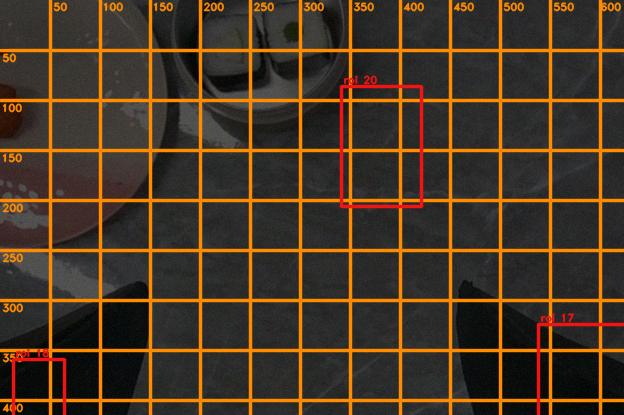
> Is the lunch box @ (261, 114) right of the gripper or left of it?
Left
